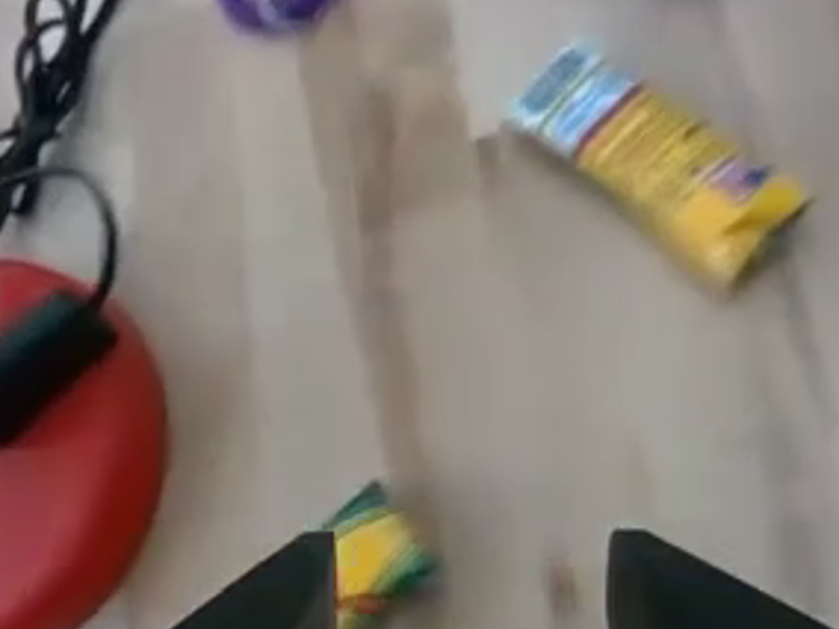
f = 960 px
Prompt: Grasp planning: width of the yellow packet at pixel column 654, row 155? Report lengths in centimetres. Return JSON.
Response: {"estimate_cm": 3.3}

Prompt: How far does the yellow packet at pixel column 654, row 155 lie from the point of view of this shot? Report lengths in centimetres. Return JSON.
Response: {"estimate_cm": 28.2}

